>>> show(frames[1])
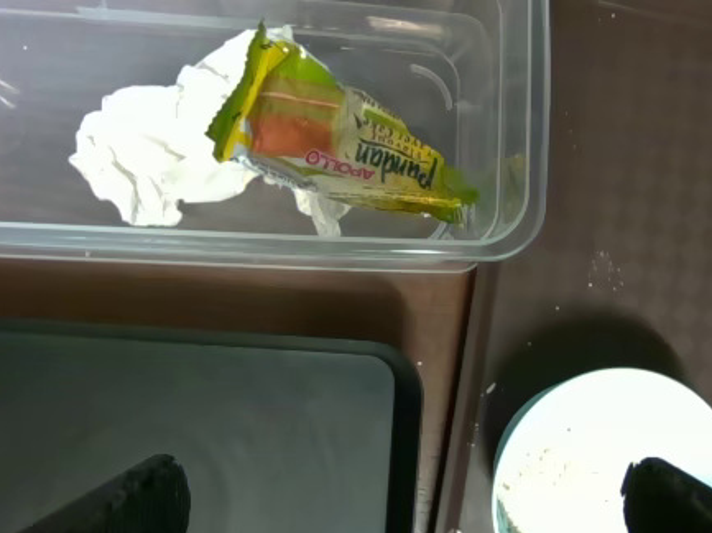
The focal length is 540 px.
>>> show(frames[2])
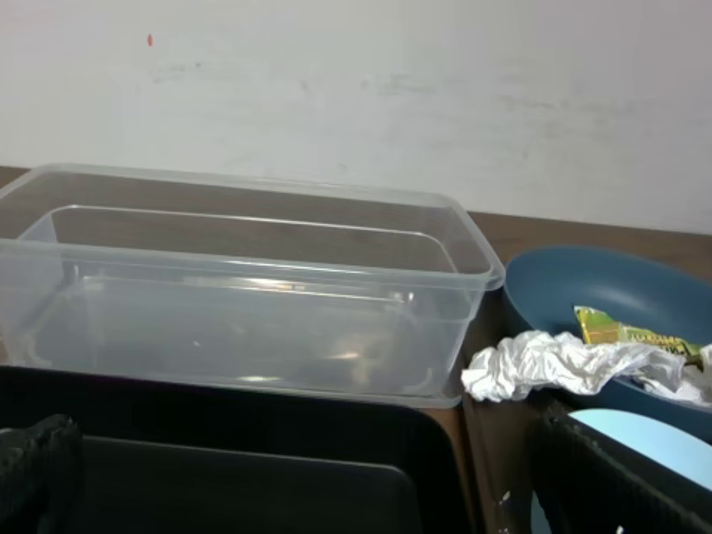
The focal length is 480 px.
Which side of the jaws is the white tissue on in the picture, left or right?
right
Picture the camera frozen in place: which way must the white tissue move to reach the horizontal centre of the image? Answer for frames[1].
right
